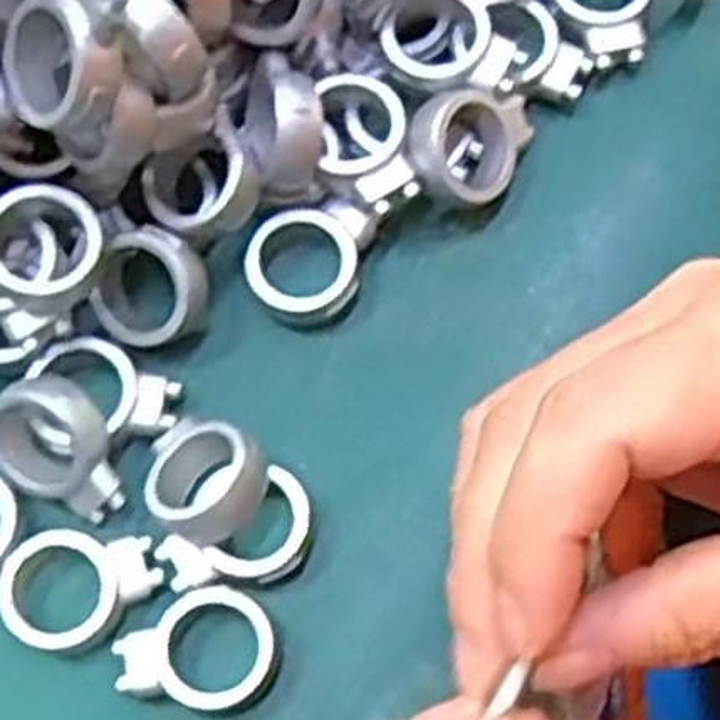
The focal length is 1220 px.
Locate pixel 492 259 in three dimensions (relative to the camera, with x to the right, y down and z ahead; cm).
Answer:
(3.2, -2.4, 29.6)

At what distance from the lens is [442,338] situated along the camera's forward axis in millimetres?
290

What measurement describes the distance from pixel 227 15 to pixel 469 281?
81mm

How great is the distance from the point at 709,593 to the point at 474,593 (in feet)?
0.14

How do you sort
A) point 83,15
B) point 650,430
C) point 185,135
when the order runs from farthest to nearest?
1. point 185,135
2. point 83,15
3. point 650,430

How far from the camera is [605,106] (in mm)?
307

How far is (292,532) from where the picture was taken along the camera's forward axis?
0.27m

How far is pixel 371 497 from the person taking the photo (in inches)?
10.85

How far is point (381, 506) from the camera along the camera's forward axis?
0.28 meters

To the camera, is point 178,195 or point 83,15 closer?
point 83,15

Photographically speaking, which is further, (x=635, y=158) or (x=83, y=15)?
(x=635, y=158)

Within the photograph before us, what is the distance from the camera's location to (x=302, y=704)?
261 mm

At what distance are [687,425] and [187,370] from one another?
0.436 ft

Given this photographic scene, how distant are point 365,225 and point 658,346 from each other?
0.347ft

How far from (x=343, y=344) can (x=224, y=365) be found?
28 mm

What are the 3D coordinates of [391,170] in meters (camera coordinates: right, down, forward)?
(0.007, -0.043, 0.284)

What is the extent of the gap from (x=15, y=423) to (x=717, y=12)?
0.655 ft

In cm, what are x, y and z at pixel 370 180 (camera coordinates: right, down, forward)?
(0.2, -4.0, 28.3)

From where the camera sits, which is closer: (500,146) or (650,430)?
(650,430)

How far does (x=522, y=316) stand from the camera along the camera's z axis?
0.29 metres

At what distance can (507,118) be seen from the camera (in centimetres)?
29.5

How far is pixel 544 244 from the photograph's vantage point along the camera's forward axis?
0.30m

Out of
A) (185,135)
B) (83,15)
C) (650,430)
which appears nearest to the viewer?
(650,430)
